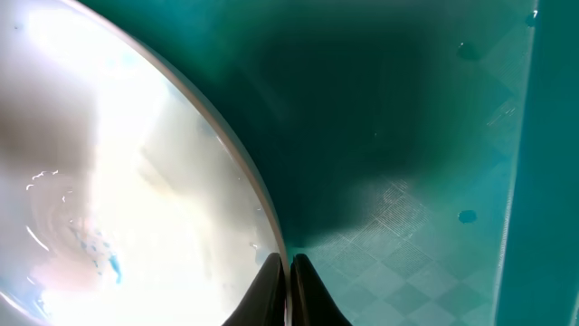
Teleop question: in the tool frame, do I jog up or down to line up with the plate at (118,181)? up
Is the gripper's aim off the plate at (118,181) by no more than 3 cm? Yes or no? No.
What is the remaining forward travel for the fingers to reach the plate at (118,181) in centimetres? 2.2
